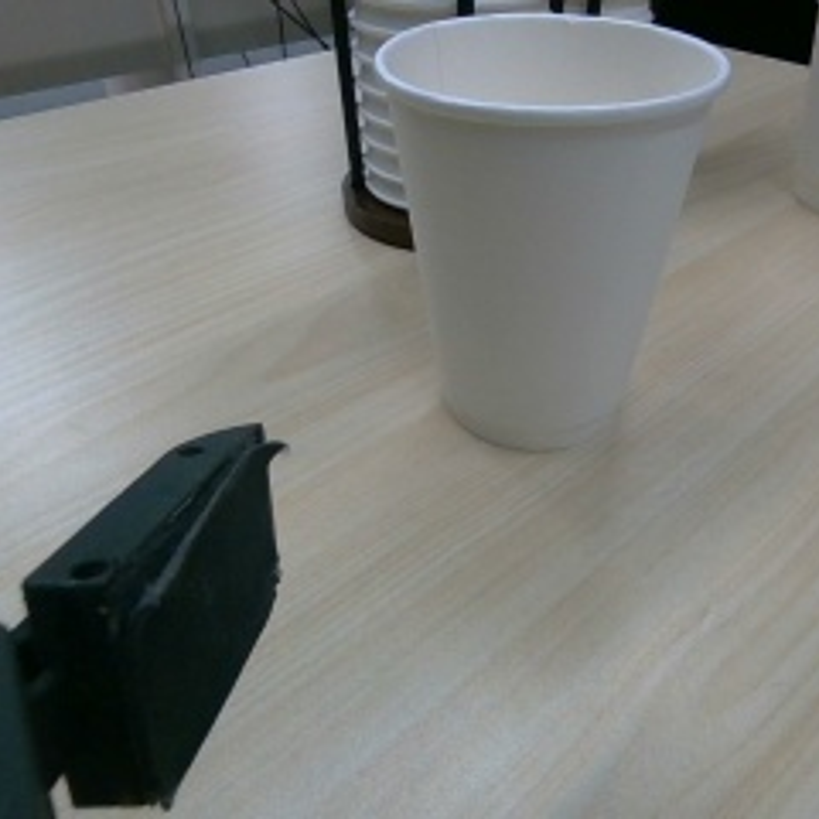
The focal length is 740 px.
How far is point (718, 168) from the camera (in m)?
0.399
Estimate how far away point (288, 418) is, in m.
0.241
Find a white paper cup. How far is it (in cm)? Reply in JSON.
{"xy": [516, 223], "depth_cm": 17.3}
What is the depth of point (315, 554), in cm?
19.8
